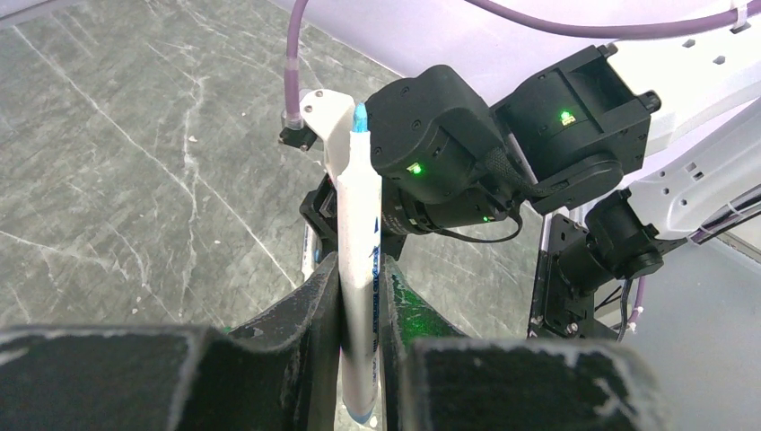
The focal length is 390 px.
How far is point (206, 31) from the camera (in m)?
0.56
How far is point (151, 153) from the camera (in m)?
0.42
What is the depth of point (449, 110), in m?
0.20
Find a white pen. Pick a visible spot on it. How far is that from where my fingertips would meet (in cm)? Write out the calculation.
Where the fingertips would meet: pixel (363, 263), depth ≈ 14.9 cm
White pen: pixel (357, 186), depth ≈ 10.6 cm
Forward = object depth − fingertip depth = 10.6 − 14.9 = -4.3 cm
Right of the fingertips ≈ 0.0 cm
Down from the fingertips ≈ -2.6 cm
Straight-line distance = √(forward² + right² + down²) = √((-4.3)² + 0.0² + (-2.6)²) = 5.0 cm
